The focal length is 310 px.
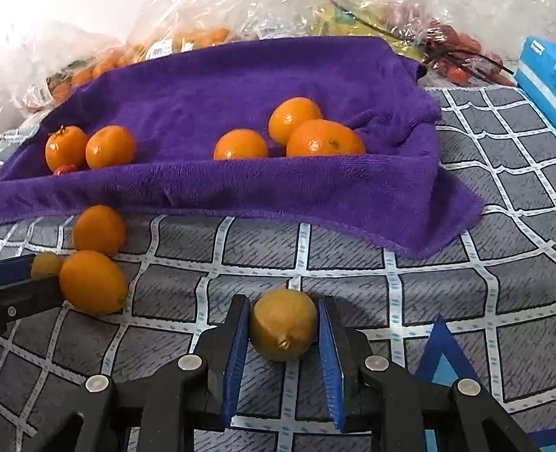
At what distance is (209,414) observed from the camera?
64mm

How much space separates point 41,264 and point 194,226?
0.101 meters

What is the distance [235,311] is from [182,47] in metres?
0.349

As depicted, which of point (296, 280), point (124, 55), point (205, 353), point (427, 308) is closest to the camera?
point (205, 353)

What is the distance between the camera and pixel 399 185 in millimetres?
129

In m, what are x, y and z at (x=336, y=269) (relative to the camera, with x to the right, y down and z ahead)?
(0.027, 0.020, 0.139)

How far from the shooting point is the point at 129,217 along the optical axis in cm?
17.4

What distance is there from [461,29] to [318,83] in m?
0.195

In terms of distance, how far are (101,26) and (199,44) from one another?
0.821 feet

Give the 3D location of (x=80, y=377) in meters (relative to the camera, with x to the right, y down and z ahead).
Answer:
(-0.097, 0.073, 0.113)

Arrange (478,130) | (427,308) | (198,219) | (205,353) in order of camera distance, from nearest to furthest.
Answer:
(205,353) → (427,308) → (198,219) → (478,130)

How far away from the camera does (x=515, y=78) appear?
0.215m

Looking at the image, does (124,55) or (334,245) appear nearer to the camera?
(334,245)

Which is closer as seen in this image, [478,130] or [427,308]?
[427,308]

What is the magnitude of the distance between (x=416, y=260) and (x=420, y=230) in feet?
0.046

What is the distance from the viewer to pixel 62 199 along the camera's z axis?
177mm

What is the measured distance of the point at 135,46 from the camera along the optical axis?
0.371m

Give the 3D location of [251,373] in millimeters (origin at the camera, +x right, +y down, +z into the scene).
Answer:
(-11, 59, 112)

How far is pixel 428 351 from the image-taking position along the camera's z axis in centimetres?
10.2

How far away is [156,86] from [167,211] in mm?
211

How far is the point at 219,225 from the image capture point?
0.534 feet

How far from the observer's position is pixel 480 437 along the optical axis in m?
0.045

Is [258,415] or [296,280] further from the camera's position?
[296,280]
